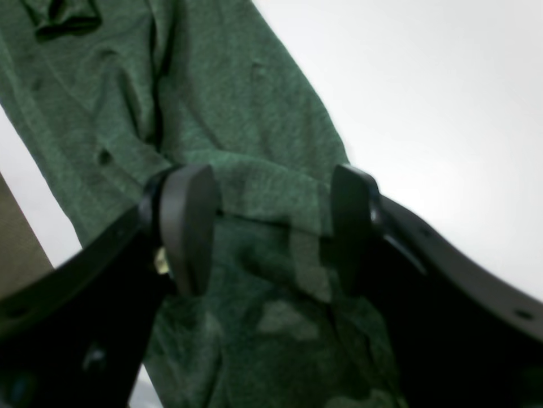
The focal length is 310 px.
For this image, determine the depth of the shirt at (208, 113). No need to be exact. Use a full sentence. In camera coordinates, the shirt at (208, 113) has a depth of 6 in.
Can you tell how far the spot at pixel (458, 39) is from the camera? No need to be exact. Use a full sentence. In this image, the depth of the spot at pixel (458, 39) is roughly 6 in.
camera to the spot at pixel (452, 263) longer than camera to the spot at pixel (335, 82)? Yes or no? no
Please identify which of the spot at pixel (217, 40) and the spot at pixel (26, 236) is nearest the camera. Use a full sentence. In the depth comparison of the spot at pixel (217, 40) and the spot at pixel (26, 236), the closer one is the spot at pixel (217, 40).
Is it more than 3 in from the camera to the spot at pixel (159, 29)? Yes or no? yes
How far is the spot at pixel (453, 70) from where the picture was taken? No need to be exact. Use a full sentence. Relative to the camera, the spot at pixel (453, 70) sits at a depth of 6 in.
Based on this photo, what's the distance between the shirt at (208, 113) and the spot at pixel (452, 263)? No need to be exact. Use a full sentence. The distance separating the shirt at (208, 113) and the spot at pixel (452, 263) is roughly 5 in.
